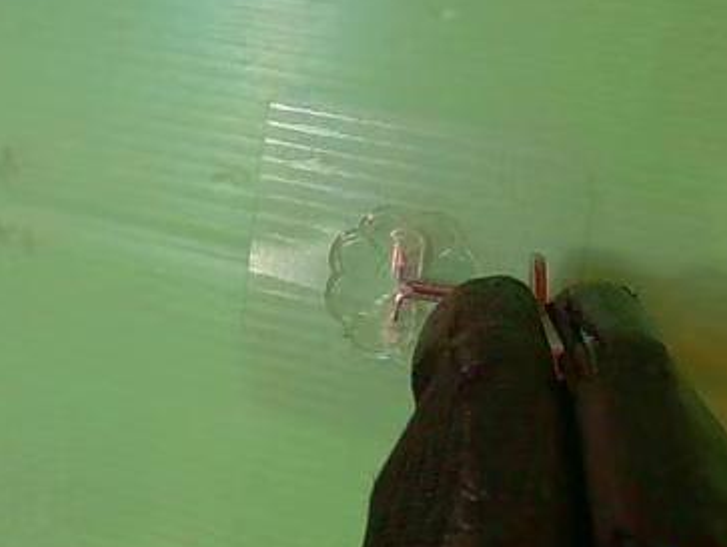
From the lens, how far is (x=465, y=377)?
0.240 ft

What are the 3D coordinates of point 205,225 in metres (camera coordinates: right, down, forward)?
(-0.027, -0.009, 0.149)

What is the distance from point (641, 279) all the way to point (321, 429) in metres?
0.06

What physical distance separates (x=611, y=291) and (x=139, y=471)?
4.29 inches

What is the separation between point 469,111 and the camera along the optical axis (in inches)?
4.96

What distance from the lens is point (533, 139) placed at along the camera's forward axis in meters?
0.12

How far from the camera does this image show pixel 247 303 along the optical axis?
14.8 cm

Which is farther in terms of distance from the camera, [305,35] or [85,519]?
[85,519]

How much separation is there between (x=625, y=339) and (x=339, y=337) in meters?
0.07

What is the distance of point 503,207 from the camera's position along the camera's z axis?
4.95 inches

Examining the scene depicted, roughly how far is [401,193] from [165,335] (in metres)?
0.05

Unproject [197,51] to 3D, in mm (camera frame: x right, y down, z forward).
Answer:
(-28, -38, 144)

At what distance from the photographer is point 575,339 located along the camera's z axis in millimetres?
80

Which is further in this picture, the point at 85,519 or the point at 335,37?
the point at 85,519

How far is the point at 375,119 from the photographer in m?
0.13

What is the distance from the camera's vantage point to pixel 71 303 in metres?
0.16

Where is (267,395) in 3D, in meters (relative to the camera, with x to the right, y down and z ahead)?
(-0.017, 0.022, 0.150)

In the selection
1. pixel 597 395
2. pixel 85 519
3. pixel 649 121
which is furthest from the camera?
pixel 85 519

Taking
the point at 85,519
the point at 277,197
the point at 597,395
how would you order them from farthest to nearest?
the point at 85,519
the point at 277,197
the point at 597,395

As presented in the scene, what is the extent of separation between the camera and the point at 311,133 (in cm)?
13.8
